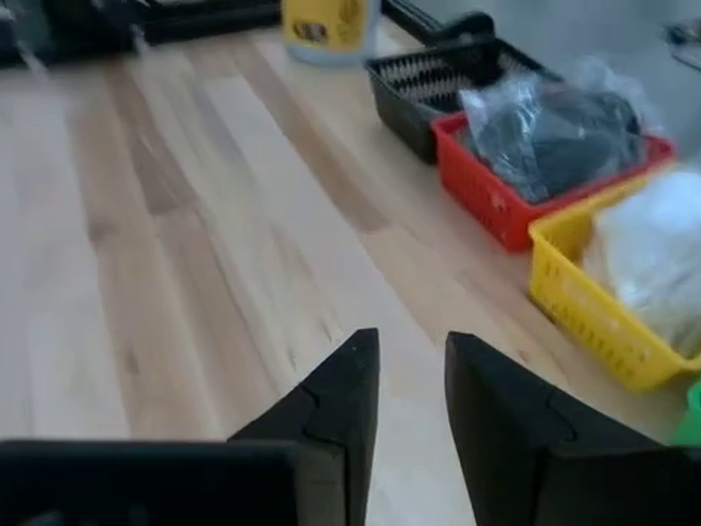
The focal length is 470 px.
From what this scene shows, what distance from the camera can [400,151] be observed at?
16.86 inches

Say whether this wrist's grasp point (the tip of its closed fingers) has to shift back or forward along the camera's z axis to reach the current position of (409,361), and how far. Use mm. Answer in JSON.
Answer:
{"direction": "forward", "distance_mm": 176}

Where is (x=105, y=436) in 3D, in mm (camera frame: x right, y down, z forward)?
(-127, 90, 251)

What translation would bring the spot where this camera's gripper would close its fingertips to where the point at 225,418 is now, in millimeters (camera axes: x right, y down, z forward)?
(-82, 65, 150)

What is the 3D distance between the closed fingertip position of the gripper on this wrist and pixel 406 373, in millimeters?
178

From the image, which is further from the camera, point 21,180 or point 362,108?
point 362,108

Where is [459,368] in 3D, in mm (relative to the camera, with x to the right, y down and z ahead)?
(21, 20, 90)

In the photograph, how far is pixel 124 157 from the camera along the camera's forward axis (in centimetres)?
41.1

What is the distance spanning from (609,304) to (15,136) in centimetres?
48.6

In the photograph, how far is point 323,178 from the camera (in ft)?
1.30

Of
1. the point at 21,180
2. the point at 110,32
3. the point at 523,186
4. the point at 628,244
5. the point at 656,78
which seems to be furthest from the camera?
the point at 656,78

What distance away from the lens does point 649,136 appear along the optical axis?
33.3 cm

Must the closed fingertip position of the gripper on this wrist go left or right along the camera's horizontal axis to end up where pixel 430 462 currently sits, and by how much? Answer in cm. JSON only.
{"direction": "right", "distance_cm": 2.7}

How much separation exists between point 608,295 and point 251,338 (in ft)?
0.67

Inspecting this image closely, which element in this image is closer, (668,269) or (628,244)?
(668,269)

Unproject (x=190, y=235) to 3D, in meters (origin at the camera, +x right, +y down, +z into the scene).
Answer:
(-0.116, -0.020, 0.350)

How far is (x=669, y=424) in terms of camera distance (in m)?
0.26

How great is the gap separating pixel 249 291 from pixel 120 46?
38.4 cm

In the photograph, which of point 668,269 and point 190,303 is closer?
point 668,269

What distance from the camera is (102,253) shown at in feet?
1.10

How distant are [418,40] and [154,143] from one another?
34.3 centimetres

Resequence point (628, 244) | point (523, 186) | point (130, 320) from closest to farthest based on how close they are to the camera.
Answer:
point (628, 244), point (130, 320), point (523, 186)

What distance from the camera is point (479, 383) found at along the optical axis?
7.9 cm

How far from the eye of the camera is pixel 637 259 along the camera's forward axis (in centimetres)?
25.6

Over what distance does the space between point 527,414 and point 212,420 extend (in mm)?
226

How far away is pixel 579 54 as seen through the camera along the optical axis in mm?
2588

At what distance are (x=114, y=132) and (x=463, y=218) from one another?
1.047ft
